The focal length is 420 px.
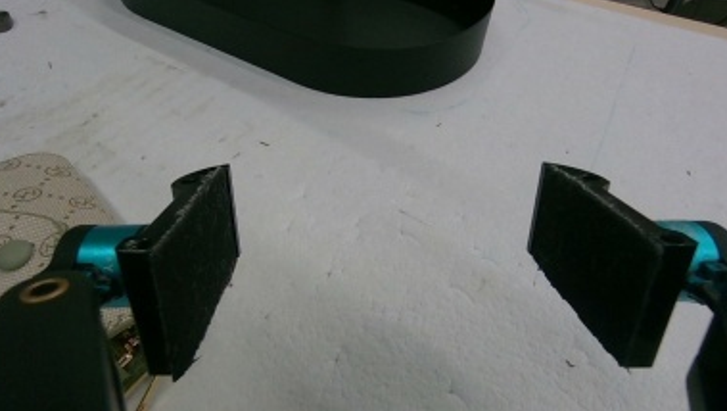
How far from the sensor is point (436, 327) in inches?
5.65

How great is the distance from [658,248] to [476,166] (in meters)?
0.13

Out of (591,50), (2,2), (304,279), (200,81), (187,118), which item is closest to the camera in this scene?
(304,279)

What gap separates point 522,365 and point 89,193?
0.550 feet

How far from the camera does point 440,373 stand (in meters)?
0.13

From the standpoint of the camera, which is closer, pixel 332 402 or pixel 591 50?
pixel 332 402

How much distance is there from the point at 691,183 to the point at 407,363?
0.538 feet

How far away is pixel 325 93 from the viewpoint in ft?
0.77

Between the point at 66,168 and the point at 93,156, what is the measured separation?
3.3 cm

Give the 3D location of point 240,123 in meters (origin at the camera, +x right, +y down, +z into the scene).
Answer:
(-0.063, -0.042, 0.214)

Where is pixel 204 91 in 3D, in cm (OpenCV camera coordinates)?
(-9.0, -6.4, 23.3)

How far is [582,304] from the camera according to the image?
0.293 feet

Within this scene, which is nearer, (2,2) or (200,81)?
(200,81)

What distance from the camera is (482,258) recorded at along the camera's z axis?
16.4 cm

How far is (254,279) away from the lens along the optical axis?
15.3 cm

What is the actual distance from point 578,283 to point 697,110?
0.702 ft

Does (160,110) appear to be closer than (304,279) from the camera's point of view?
No

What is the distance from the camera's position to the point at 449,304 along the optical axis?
0.15 meters

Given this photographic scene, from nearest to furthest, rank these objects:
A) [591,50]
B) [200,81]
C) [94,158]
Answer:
[94,158] < [200,81] < [591,50]

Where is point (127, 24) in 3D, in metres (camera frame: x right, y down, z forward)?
(-0.164, -0.126, 0.284)

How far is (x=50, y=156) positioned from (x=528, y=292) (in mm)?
195

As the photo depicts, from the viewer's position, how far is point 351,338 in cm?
13.9

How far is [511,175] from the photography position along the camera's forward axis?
0.643 ft
